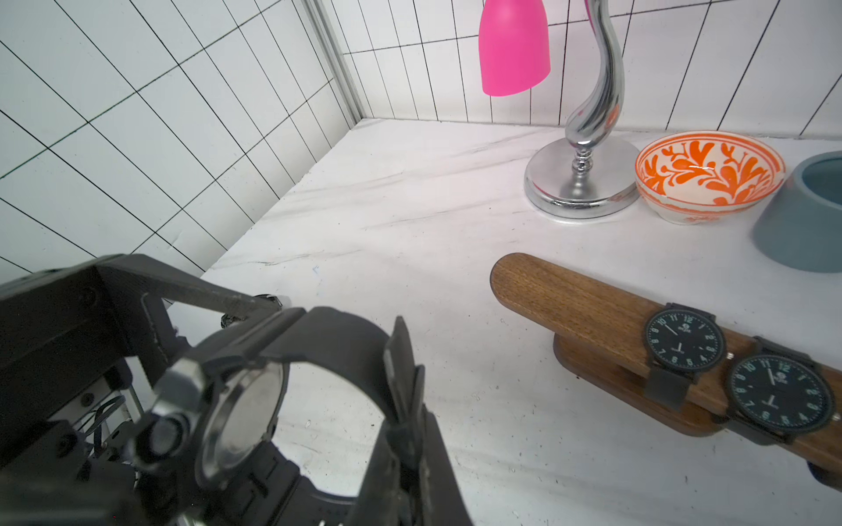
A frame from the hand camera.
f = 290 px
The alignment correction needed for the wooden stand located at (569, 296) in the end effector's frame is 12.5 centimeters to the right and 3.8 centimeters down.
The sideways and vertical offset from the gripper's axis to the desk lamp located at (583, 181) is 19.8 centimeters to the right and 1.5 centimeters up.
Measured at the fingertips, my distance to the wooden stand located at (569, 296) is 18.8 centimeters.
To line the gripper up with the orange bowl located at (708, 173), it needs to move 31.6 centimeters to the right.
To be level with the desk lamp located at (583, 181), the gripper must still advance 28.1 centimeters.
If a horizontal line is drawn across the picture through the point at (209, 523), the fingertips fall above it.
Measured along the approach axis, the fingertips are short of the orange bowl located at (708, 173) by 25.9 centimeters.
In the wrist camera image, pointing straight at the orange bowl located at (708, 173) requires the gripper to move up.
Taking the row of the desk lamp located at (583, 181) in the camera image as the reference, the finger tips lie below it.
